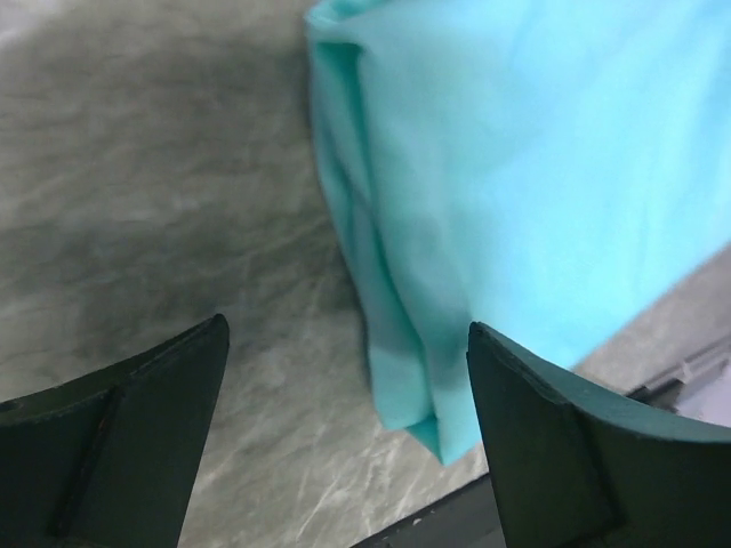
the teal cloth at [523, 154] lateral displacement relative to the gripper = Right 2.5 in
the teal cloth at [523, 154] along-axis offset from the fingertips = 2.1 in
